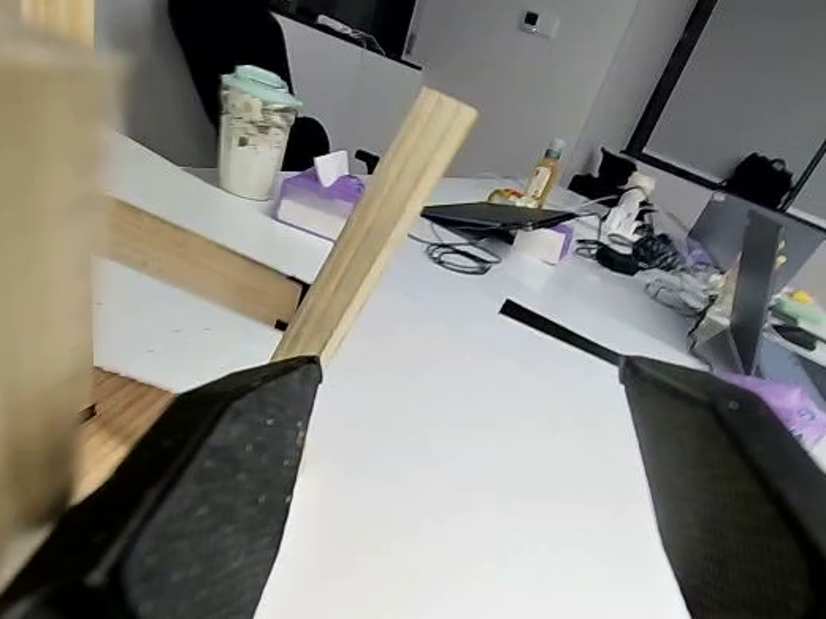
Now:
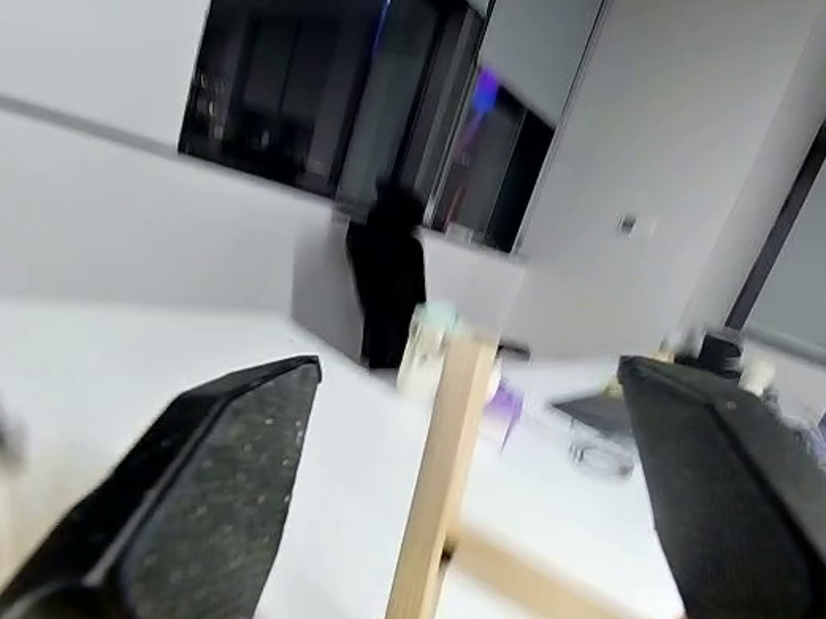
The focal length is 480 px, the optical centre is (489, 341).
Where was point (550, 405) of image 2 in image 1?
[418, 210]
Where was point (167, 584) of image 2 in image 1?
on the gripper
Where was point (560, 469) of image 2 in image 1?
[413, 264]
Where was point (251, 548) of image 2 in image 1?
on the gripper
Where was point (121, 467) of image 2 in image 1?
on the gripper
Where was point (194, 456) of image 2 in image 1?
on the gripper
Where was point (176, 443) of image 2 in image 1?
on the gripper
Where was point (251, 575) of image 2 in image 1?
on the gripper
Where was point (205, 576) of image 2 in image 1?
on the gripper
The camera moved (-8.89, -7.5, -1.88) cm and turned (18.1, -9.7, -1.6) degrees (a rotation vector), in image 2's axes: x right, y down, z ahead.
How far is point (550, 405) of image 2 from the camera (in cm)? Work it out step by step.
In image 1: (418, 210)
Lens distortion: small
With the camera's turn undone = (418, 210) rotated by (-18.1, 9.7, 1.6) degrees = (503, 365)
Parallax in x = 503 − 550 = -47 px
Pixels from centre = 503 − 489 = 14 px
Depth = (focal length × move right − pixels from centre × move ahead) / parallax = (480 × (-8.89) − 14 × (-1.88)) / (-47) = (-4267.2 − (-26.32)) / (-47) = -4240.88 / (-47) = 90.2 cm
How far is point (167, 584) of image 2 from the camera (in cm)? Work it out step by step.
In image 1: it moves with the camera, so can't triangulate
Estimated depth ≈ 5.6 cm
